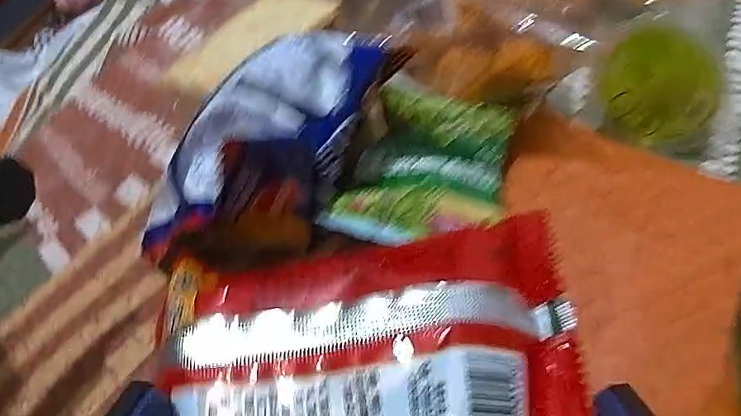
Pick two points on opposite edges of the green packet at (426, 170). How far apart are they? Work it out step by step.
True size: about 4.0 cm
Opposite edges: (364, 152), (500, 193)
Size in pixels = sqrt((500 - 364)^2 + (193 - 152)^2) = 142 px
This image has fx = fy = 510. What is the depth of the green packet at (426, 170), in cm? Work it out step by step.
Depth = focal length * true size / size in pixels = 510 * 4.0 / 142 = 14.4 cm
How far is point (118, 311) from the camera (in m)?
0.161
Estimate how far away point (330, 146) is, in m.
0.127
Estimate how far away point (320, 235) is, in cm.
13.0
